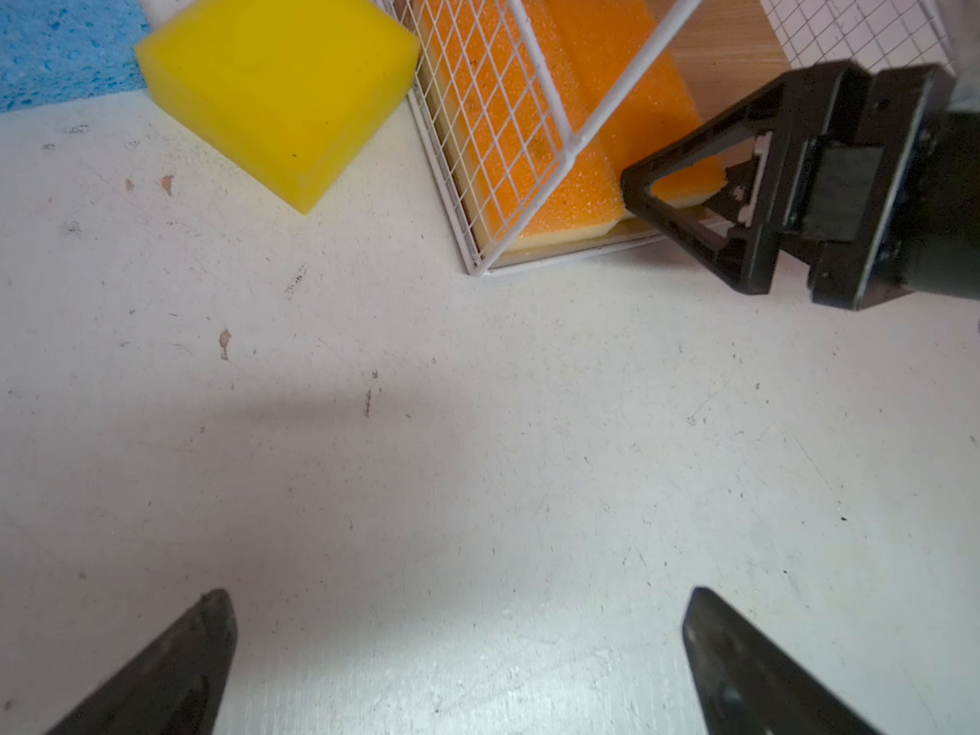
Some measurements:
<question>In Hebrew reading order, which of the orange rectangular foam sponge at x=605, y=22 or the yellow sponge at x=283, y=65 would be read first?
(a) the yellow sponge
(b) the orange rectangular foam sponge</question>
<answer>(b)</answer>
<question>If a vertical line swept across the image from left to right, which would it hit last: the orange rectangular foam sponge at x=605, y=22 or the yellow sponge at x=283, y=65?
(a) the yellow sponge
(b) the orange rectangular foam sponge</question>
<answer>(b)</answer>
